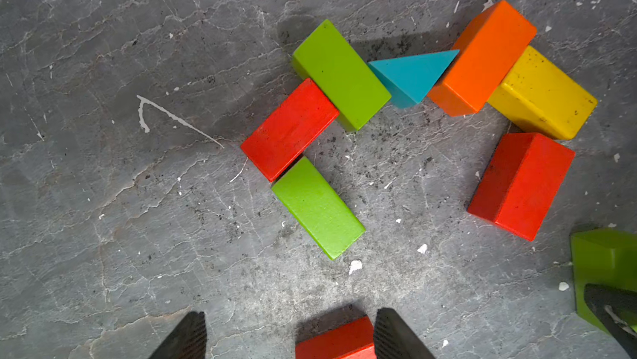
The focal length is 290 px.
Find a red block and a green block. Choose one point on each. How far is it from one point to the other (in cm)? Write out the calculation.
Red block: pixel (531, 162), depth ~ 18.0 cm
Green block: pixel (326, 60), depth ~ 17.3 cm
Gap across the image ~ 14.2 cm
Depth gap = 18.0 - 17.3 = 0.7 cm
Distance = sqrt(gap across the image**2 + depth gap**2) = sqrt(14.2**2 + 0.7**2) = 14.2 cm
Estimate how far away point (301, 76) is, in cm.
19.4
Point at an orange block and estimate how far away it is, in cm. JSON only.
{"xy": [491, 45], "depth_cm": 17.4}
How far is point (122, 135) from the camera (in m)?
0.205
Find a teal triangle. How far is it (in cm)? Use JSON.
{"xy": [408, 77], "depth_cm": 17.5}
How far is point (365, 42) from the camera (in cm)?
20.2
